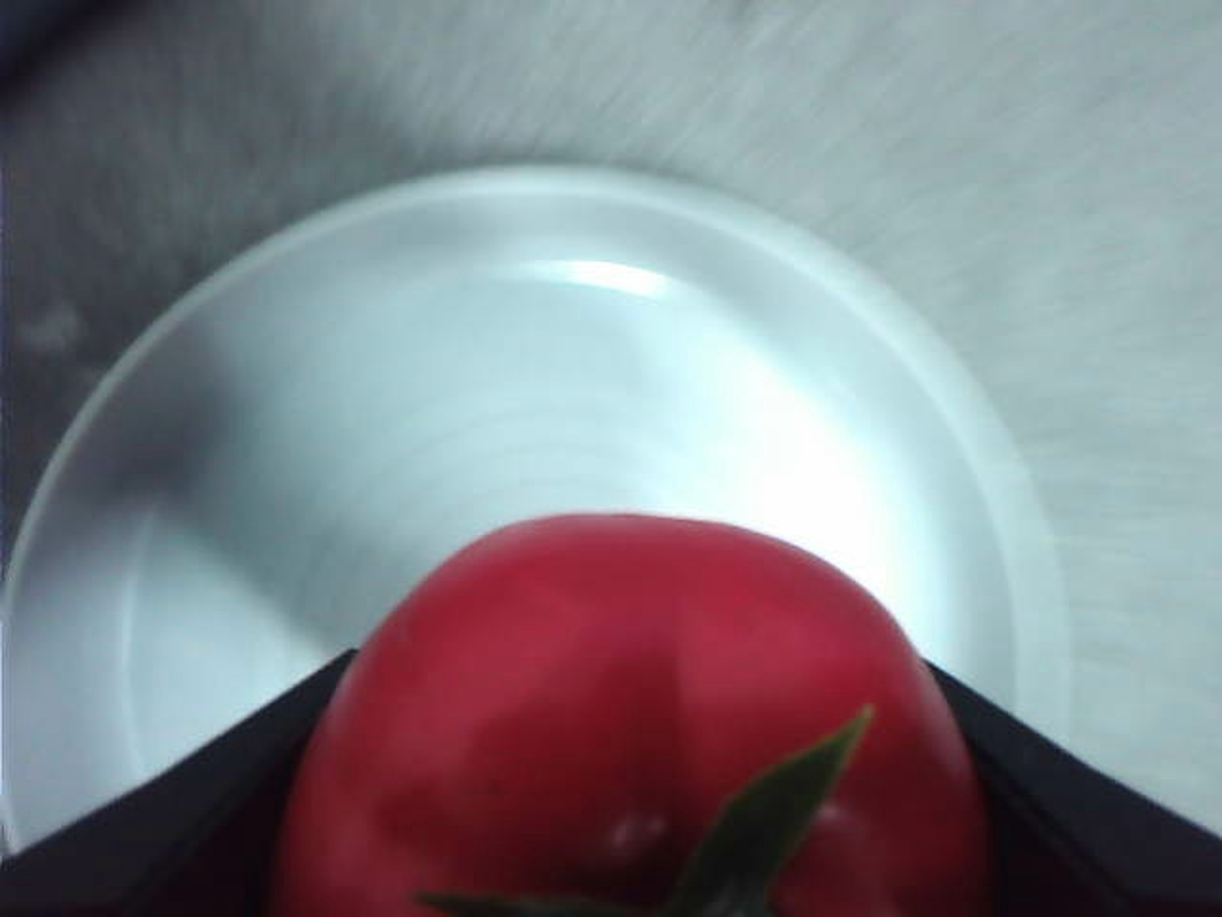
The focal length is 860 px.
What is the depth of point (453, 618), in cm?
7.9
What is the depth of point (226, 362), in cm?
15.0
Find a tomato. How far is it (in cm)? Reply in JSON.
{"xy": [545, 726], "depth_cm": 7.0}
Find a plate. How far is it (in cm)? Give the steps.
Pixel: (461, 354)
Opposite edges: (19, 534), (1001, 428)
Span in the image = sqrt((1001 - 19)**2 + (534 - 428)**2) = 988 px
True span ~ 17.7 cm
Distance from the camera = focal length * true span / span in the image = 860 * 17.7 / 988 = 15.4 cm
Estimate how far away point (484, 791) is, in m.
0.07
